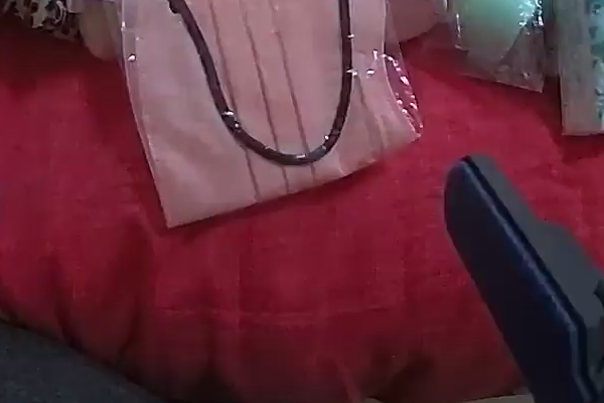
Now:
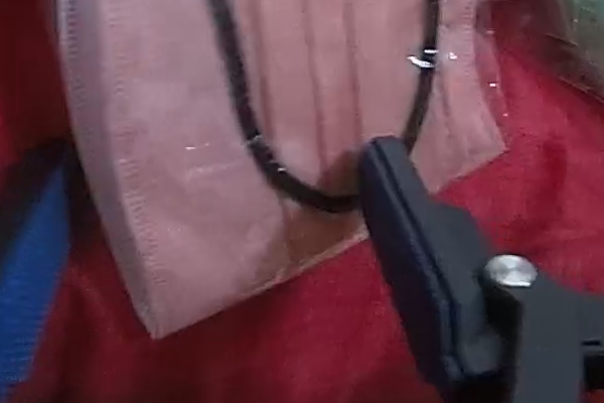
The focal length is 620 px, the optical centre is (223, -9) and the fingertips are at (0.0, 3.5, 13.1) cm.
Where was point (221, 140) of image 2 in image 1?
[199, 112]
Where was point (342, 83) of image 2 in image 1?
[281, 82]
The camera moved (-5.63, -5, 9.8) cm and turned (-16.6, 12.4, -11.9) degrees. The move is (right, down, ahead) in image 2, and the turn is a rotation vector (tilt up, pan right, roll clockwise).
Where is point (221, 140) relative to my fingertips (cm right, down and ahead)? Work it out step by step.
Match in image 1: (199, 112)
Lens distortion: small
Without the rotation = (199, 112) rotated by (16.6, -12.4, 11.9) degrees = (56, -90)
Parallax in y = -90 - 140 = -230 px
Pixels from centre = -90 - (-9) = -81 px
Depth = (focal length × move down - pixels from centre × move ahead) / parallax = (620 × (-5) - (-81) × 9.8) / (-230) = (-3100 - (-793.8)) / (-230) = -2306.2 / (-230) = 10.0 cm
Right of the camera = (x - centre x) × depth / focal length = (221 - 223) × 10.0 / 620 = 0.0 cm
Down from the camera = (y - centre y) × depth / focal length = (140 - (-9)) × 10.0 / 620 = 2.4 cm
Offset = (right, down, depth) - fingertips = (0.0, 2.4, 10.0) - (0.0, 3.5, 13.1) = (0.0, -1.1, -3.1) cm
Between the fingers? maybe
